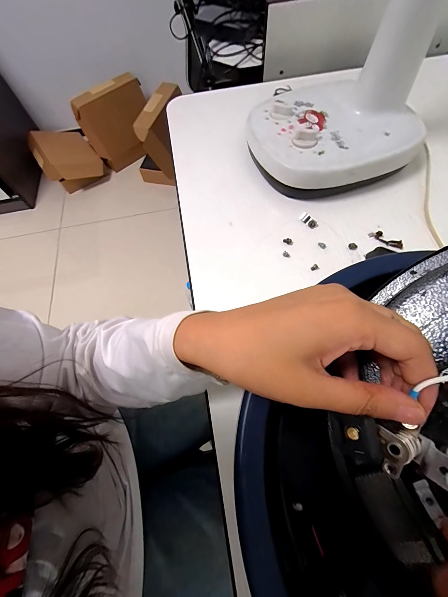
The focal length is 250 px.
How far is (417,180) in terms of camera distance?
347mm

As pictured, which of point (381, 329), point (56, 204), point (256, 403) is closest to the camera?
point (381, 329)

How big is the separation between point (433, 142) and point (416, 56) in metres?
0.136

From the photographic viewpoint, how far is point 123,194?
135.6 centimetres

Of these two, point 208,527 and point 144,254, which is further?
point 144,254

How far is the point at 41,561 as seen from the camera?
0.841ft

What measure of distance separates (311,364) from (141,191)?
57.03 inches

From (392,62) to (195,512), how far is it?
63.3 cm

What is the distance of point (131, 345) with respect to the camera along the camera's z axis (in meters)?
0.197

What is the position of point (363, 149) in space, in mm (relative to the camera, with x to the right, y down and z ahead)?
(171, -184, 311)

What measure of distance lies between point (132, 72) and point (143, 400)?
1.555 meters

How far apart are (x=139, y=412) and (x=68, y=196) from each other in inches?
54.20

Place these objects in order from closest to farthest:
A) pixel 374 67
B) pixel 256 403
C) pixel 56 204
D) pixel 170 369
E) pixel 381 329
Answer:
pixel 381 329 → pixel 256 403 → pixel 170 369 → pixel 374 67 → pixel 56 204

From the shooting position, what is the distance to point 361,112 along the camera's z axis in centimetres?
34.2

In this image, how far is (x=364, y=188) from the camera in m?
0.341

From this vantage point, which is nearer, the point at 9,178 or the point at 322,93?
the point at 322,93

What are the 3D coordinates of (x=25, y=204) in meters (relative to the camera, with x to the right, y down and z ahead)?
(-1.010, -0.479, 1.288)

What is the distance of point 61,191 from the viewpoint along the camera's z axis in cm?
132.8

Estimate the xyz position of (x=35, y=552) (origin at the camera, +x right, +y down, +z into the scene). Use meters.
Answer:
(-0.193, 0.261, 0.260)

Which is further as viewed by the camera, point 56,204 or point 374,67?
point 56,204

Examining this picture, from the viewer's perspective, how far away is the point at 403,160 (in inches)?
12.88

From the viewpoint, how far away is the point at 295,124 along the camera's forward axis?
1.099 ft

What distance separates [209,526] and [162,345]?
0.354 m
